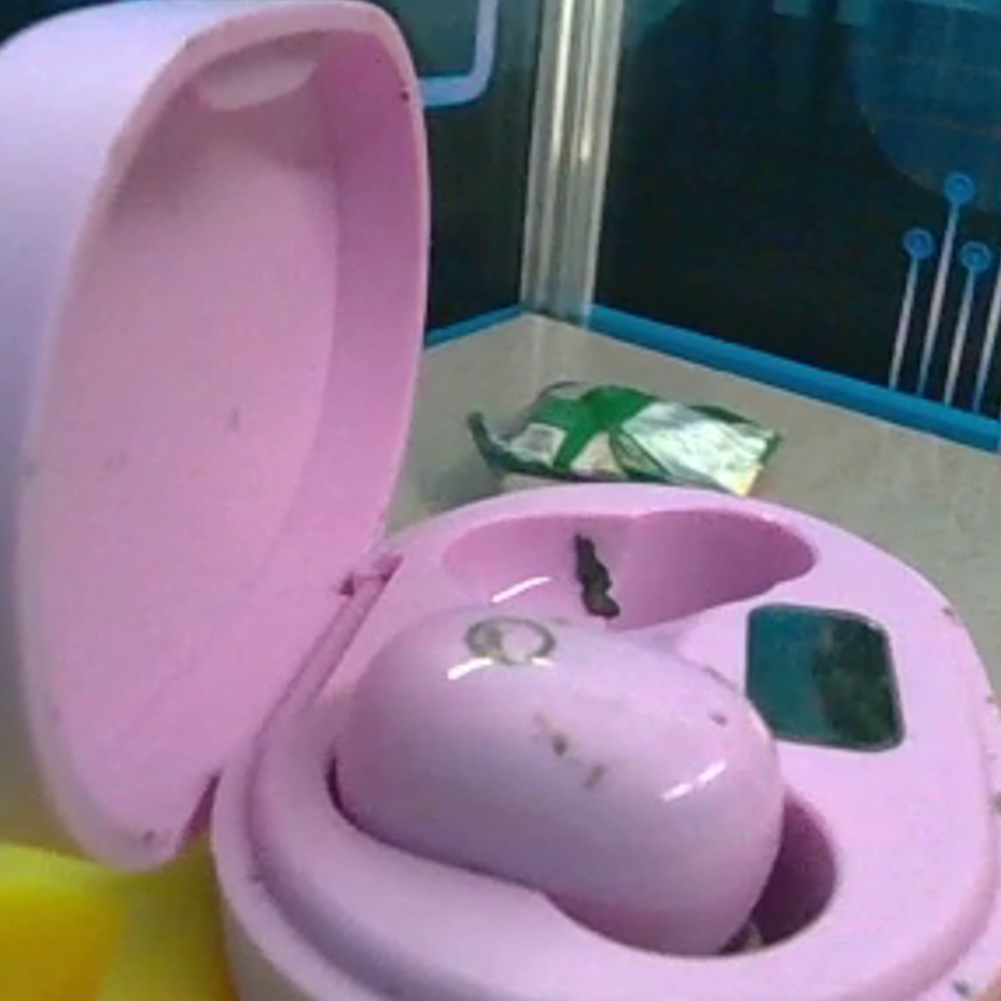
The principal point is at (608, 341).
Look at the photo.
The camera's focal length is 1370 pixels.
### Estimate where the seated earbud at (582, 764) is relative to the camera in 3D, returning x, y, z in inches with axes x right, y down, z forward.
[0.0, 0.7, 2.3]

